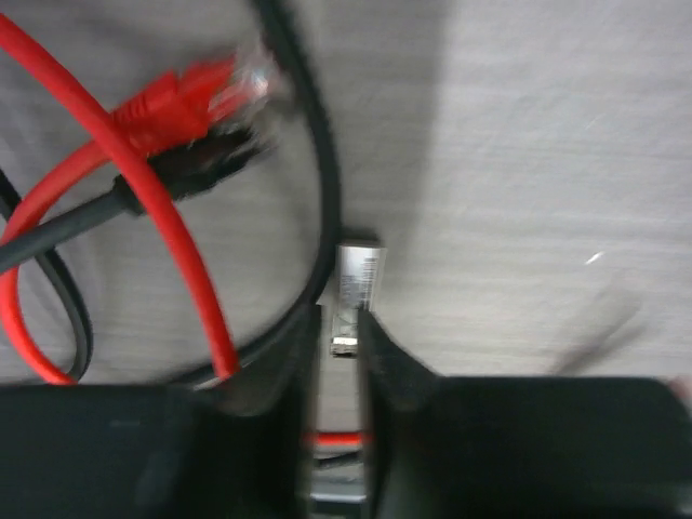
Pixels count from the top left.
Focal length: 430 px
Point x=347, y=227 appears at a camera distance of 13.6 centimeters.
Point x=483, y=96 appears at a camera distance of 10.5 centimeters.
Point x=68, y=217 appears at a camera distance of 11.1 centimeters.
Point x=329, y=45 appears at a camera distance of 9.8 centimeters.
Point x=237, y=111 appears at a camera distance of 10.3 centimeters.
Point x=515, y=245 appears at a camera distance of 13.8 centimeters.
